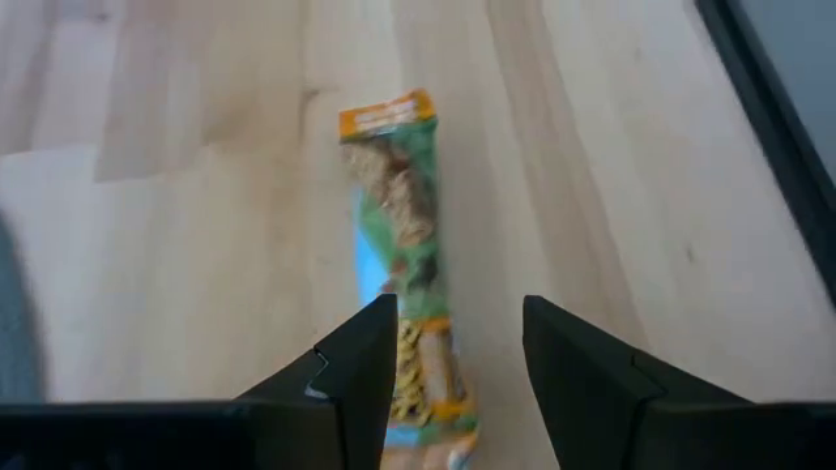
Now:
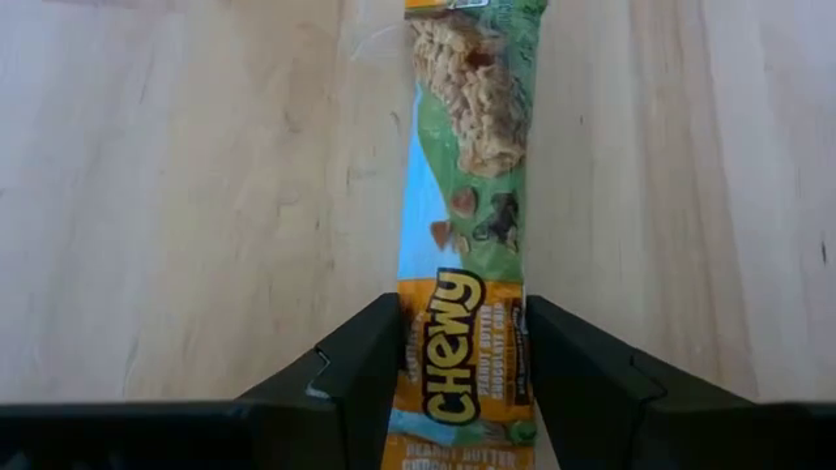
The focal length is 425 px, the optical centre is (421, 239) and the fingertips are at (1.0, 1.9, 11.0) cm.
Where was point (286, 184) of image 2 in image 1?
[278, 271]
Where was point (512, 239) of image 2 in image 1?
[436, 287]
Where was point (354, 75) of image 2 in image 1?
[313, 188]
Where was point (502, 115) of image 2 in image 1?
[417, 202]
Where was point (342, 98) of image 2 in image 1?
[308, 206]
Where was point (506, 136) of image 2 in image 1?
[421, 216]
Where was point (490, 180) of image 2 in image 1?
[415, 249]
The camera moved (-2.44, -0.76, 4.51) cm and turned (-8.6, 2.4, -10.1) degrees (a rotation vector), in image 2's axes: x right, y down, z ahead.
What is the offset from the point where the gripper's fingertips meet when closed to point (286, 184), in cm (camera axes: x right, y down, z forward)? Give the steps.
Same point in image 1: (278, 271)
Lens distortion: small
Corrected for the turn = (278, 271) rotated by (8.6, -2.4, 10.1) degrees = (259, 180)
Shift in x = 259 - 286 = -27 px
Pixels from centre = 259 - 421 = -162 px
Depth = (focal length × move right - pixels from centre × move ahead) / shift = (425 × (-2.44) - (-162) × 4.51) / (-27) = (-1037 - (-730.62)) / (-27) = -306.38 / (-27) = 11.3 cm
Right of the camera = (x - centre x) × depth / focal length = (286 - 421) × 11.3 / 425 = -3.6 cm
Down from the camera = (y - centre y) × depth / focal length = (184 - 239) × 11.3 / 425 = -1.5 cm
Offset = (right, down, depth) - fingertips = (-3.6, -1.5, 11.3) - (1.0, 1.9, 11.0) = (-4.6, -3.4, 0.3) cm
Between the fingers? no
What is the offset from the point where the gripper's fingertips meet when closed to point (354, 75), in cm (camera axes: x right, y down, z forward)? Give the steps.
Same point in image 1: (313, 188)
Lens distortion: small
Corrected for the turn = (313, 188) rotated by (8.6, -2.4, 10.1) degrees = (307, 100)
Shift in x = 307 - 354 = -47 px
Pixels from centre = 307 - 421 = -114 px
Depth = (focal length × move right - pixels from centre × move ahead) / shift = (425 × (-2.44) - (-114) × 4.51) / (-47) = (-1037 - (-514.14)) / (-47) = -522.86 / (-47) = 11.1 cm
Right of the camera = (x - centre x) × depth / focal length = (354 - 421) × 11.1 / 425 = -1.7 cm
Down from the camera = (y - centre y) × depth / focal length = (75 - 239) × 11.1 / 425 = -4.3 cm
Offset = (right, down, depth) - fingertips = (-1.7, -4.3, 11.1) - (1.0, 1.9, 11.0) = (-2.7, -6.2, 0.1) cm
Between the fingers? no
